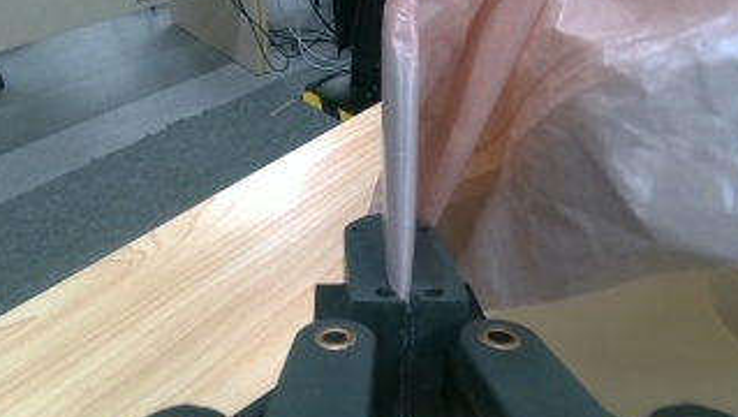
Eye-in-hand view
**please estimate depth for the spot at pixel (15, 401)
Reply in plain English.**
0.9 ft, roughly.

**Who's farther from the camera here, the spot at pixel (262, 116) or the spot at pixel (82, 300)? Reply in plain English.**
the spot at pixel (262, 116)

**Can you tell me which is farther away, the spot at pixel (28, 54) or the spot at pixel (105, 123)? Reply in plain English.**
Farther: the spot at pixel (28, 54)

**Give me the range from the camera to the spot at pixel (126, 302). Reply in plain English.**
Estimated at 1.1 ft.

